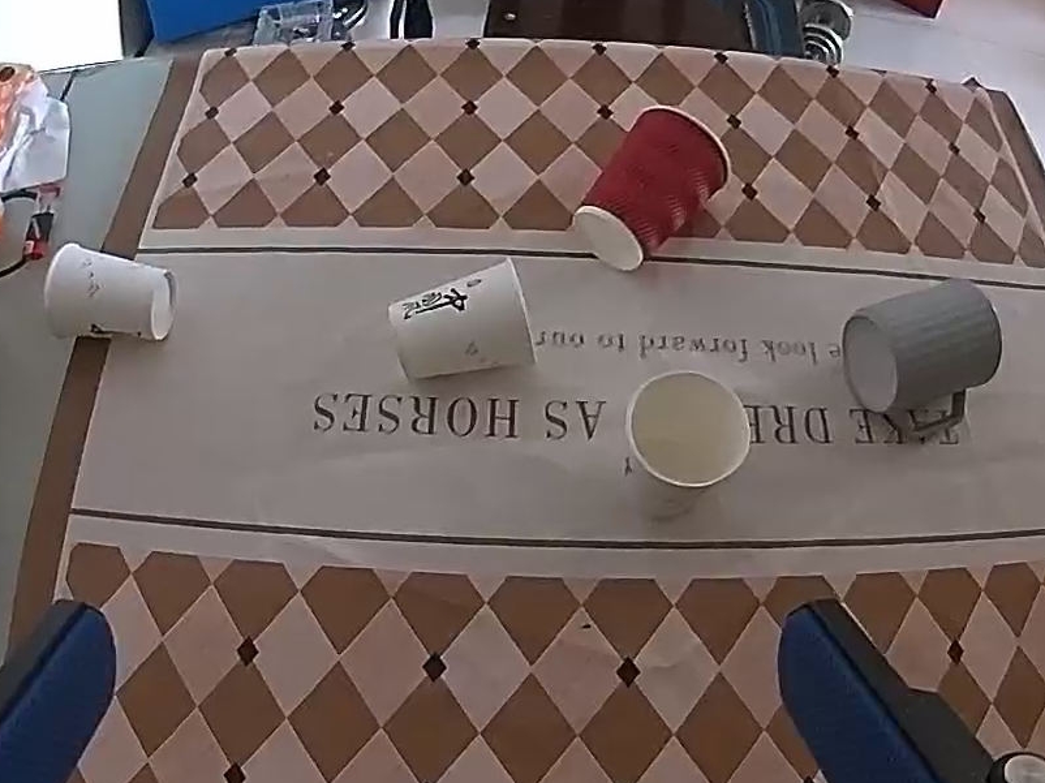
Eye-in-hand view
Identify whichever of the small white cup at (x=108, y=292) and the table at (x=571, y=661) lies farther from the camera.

the small white cup

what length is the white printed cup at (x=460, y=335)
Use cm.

9.1 cm

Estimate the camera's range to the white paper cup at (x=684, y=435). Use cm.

47.1 cm

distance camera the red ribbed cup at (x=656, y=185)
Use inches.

22.4 in

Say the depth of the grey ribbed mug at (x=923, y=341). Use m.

0.485 m

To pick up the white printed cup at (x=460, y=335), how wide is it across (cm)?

6.3 cm

